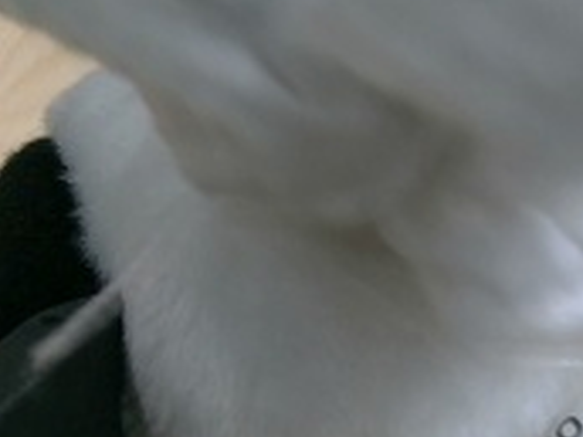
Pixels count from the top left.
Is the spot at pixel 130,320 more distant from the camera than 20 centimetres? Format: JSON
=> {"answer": false}
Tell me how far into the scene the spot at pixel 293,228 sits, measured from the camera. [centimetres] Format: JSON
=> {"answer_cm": 8.8}
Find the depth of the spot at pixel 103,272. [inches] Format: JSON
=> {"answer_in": 3.9}
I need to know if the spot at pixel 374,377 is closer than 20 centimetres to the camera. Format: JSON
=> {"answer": true}
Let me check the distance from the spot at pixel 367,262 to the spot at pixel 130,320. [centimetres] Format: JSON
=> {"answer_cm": 3.1}
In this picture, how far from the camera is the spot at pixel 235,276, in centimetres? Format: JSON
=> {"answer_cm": 9.0}
